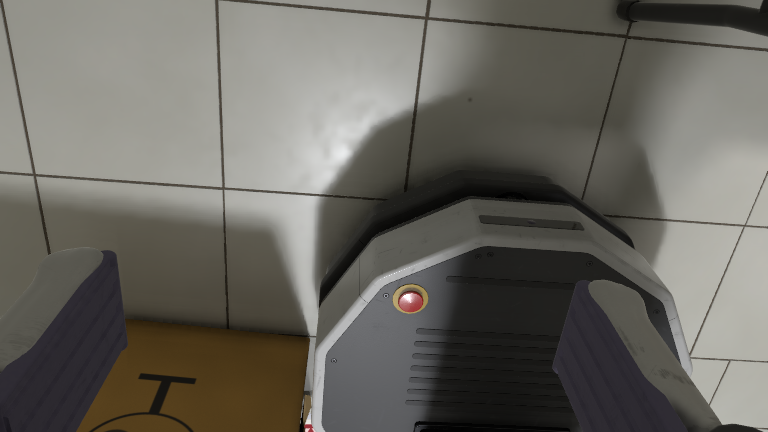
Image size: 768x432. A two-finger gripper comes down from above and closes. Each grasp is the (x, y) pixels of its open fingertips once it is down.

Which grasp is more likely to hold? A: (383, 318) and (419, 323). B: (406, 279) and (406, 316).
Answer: B

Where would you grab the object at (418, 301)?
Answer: [[389, 300], [431, 296]]

